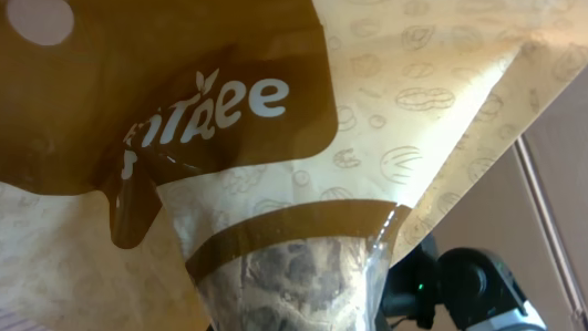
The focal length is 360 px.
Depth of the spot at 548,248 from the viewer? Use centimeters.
It's 56.0 centimeters away.
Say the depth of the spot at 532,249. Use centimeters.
The depth is 57.3 centimeters.
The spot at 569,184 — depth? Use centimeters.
About 53.9 centimeters.
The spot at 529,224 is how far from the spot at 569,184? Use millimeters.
Roughly 82 millimeters.
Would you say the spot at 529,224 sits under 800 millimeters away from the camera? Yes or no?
Yes.
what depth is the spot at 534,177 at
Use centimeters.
I'd say 56.2 centimeters.
